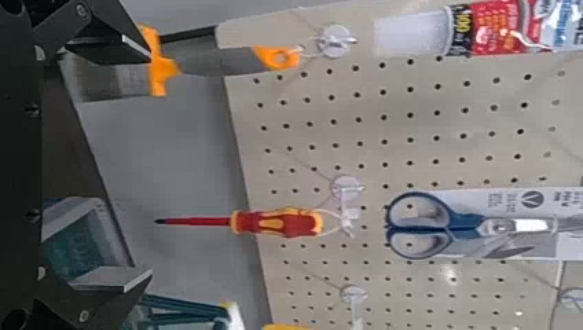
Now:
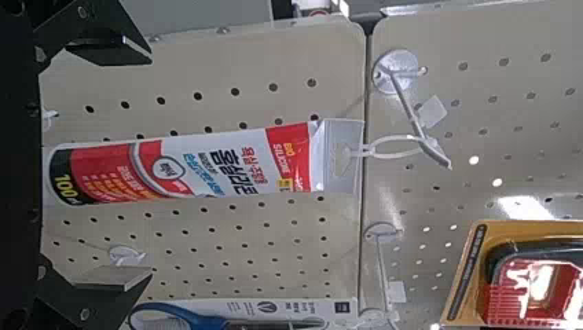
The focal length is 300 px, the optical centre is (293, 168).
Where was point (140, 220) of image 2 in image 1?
[376, 147]
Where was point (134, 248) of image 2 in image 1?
[357, 178]
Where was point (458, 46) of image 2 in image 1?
out of view
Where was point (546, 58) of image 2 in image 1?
out of view
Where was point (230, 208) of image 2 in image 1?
[461, 137]
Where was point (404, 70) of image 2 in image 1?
out of view
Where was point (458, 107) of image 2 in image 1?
out of view
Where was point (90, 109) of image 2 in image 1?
hidden
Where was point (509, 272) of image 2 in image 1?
out of view
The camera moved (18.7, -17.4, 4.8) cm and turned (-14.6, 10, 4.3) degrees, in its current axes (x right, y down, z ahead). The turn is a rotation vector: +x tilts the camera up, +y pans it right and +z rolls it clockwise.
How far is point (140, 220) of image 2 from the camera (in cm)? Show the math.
In image 1: (376, 147)
Lens distortion: small
Without the rotation = (376, 147) rotated by (14.6, -10, -4.3) degrees = (320, 64)
Parallax in x = 320 - 140 = 180 px
Pixels from centre = 320 - 293 = 27 px
Depth = (focal length · move right - pixels from centre · move ahead) / parallax = (300 · 18.7 - 27 · 4.8) / 180 = (5610 - 129.6) / 180 = 5480.4 / 180 = 30.4 cm
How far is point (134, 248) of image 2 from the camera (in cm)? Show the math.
In image 1: (357, 178)
Lens distortion: small
Without the rotation = (357, 178) rotated by (14.6, -10, -4.3) degrees = (302, 98)
Parallax in x = 302 - 134 = 168 px
Pixels from centre = 302 - 293 = 9 px
Depth = (focal length · move right - pixels from centre · move ahead) / parallax = (300 · 18.7 - 9 · 4.8) / 168 = (5610 - 43.2) / 168 = 5566.8 / 168 = 33.1 cm
